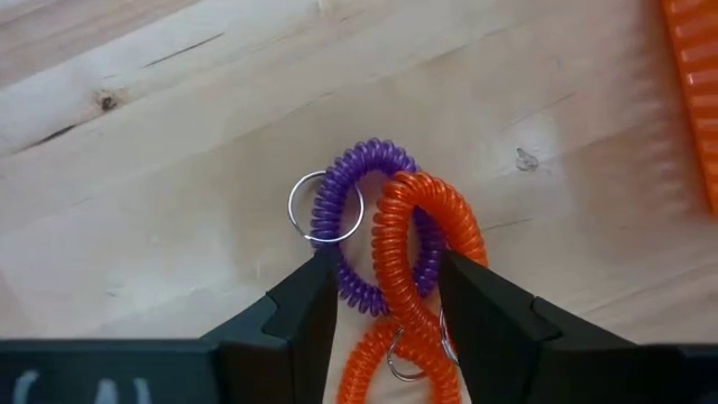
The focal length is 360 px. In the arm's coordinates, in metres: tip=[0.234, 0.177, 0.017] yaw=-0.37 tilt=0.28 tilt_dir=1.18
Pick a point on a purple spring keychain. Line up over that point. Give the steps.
Purple spring keychain: pixel (375, 155)
Going straight down, the gripper lands at: (393, 263)
Gap right in the image ≈ -0.006 m
Gap up in the image ≈ 0.034 m
Image right, in the arm's axes = (cos(yaw), sin(yaw)) = (cos(-0.37), sin(-0.37)) = (0.932, -0.362)
Image up, in the arm's axes = (-sin(yaw), cos(yaw)) = (0.362, 0.932)
Move = gap right × image right + gap up × image up = -0.006 × (0.932, -0.362) + 0.034 × (0.362, 0.932) = (0.007, 0.034) m
Target = tip + move = (0.234, 0.177) + (0.007, 0.034) = (0.241, 0.211) m
Length of the move = √(0.007² + 0.034²) = 0.035 m
Lined up already (within 0.02 m)? 0.035 ≥ 0.02, so no
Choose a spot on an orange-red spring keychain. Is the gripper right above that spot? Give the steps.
Orange-red spring keychain: pixel (412, 190)
Going straight down, the gripper lands at: (393, 263)
Gap right in the image ≈ 0.006 m
Gap up in the image ≈ 0.023 m
Image right, in the arm's axes = (cos(yaw), sin(yaw)) = (cos(-0.37), sin(-0.37)) = (0.932, -0.362)
Image up, in the arm's axes = (-sin(yaw), cos(yaw)) = (0.362, 0.932)
Move = gap right × image right + gap up × image up = 0.006 × (0.932, -0.362) + 0.023 × (0.362, 0.932) = (0.014, 0.019) m
Target = tip + move = (0.234, 0.177) + (0.014, 0.019) = (0.248, 0.196) m
Length of the move = √(0.014² + 0.019²) = 0.024 m
Lined up (within 0.02 m)? 0.024 ≥ 0.02, so no
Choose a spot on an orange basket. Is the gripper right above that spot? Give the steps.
Orange basket: pixel (701, 60)
Going straight down, the gripper lands at: (393, 263)
Gap right in the image ≈ 0.088 m
Gap up in the image ≈ 0.061 m
Image right, in the arm's axes = (cos(yaw), sin(yaw)) = (cos(-0.37), sin(-0.37)) = (0.932, -0.362)
Image up, in the arm's axes = (-sin(yaw), cos(yaw)) = (0.362, 0.932)
Move = gap right × image right + gap up × image up = 0.088 × (0.932, -0.362) + 0.061 × (0.362, 0.932) = (0.104, 0.025) m
Target = tip + move = (0.234, 0.177) + (0.104, 0.025) = (0.338, 0.202) m
Length of the move = √(0.104² + 0.025²) = 0.107 m
Lined up (within 0.02 m)? 0.107 ≥ 0.02, so no
